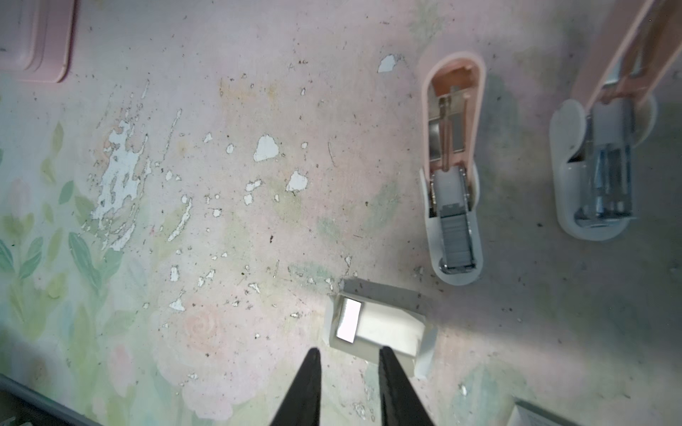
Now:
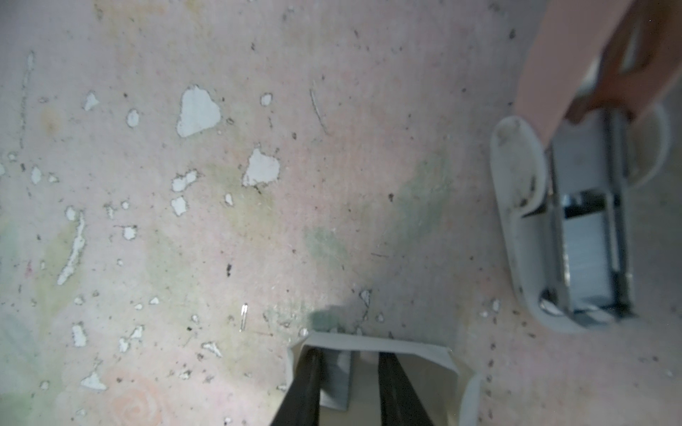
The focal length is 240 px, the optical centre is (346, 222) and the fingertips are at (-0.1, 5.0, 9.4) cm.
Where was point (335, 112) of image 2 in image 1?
[340, 155]
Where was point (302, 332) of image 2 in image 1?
[309, 280]
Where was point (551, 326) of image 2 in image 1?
[445, 280]
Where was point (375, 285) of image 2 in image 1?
[354, 254]
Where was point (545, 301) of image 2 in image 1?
[442, 265]
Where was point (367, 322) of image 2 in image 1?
[347, 276]
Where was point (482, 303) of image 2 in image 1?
[414, 269]
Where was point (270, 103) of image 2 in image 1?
[306, 147]
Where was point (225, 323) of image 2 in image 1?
[264, 272]
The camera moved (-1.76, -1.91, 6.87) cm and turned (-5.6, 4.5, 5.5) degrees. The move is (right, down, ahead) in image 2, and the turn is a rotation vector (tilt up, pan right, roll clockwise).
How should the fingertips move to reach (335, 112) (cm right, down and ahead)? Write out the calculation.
Match in image 1: (340, 155)
Lens distortion: small
Without the rotation = (340, 155) rotated by (5.6, -4.5, -5.5) degrees = (313, 130)
Parallax in x = 313 - 335 = -22 px
Pixels from centre = 313 - 346 = -33 px
Depth = (focal length * move right - pixels from centre * move ahead) / parallax = (240 * (-1.76) - (-33) * 6.87) / (-22) = (-422.4 - (-226.71)) / (-22) = -195.69 / (-22) = 8.9 cm
Right of the camera ~ -0.4 cm
Down from the camera ~ -3.8 cm
Offset = (right, down, depth) - fingertips = (-0.4, -3.8, 8.9) - (-0.1, 5.0, 9.4) = (-0.3, -8.8, -0.5) cm
If I closed now, would that point be between the fingertips? no
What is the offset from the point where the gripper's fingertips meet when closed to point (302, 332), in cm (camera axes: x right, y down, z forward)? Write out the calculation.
Match in image 1: (309, 280)
Lens distortion: small
Without the rotation = (309, 280) rotated by (5.6, -4.5, -5.5) degrees = (295, 260)
Parallax in y = 260 - 332 = -72 px
Pixels from centre = 260 - 222 = 38 px
Depth = (focal length * move down - pixels from centre * move ahead) / parallax = (240 * (-1.91) - 38 * 6.87) / (-72) = (-458.4 - 261.06) / (-72) = -719.46 / (-72) = 10.0 cm
Right of the camera ~ -1.9 cm
Down from the camera ~ 4.3 cm
Offset = (right, down, depth) - fingertips = (-1.9, 4.3, 10.0) - (-0.1, 5.0, 9.4) = (-1.8, -0.7, 0.6) cm
If I closed now, would that point be between the fingertips? maybe
